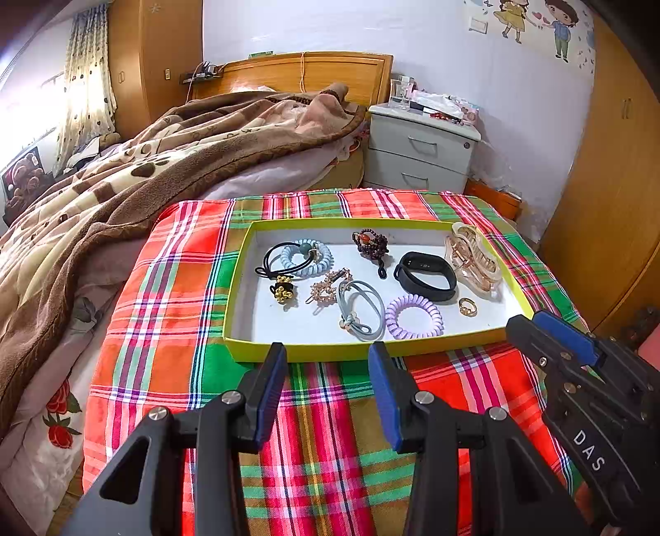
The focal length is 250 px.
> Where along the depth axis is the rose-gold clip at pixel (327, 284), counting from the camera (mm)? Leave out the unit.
242
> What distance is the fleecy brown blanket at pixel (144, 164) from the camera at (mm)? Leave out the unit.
563
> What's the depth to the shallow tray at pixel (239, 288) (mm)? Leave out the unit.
215
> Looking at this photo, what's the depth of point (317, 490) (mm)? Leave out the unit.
125
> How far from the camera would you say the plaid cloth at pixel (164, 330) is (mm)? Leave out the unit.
199
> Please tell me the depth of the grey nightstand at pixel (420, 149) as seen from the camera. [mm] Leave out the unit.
759
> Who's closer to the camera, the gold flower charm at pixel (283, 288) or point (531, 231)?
gold flower charm at pixel (283, 288)
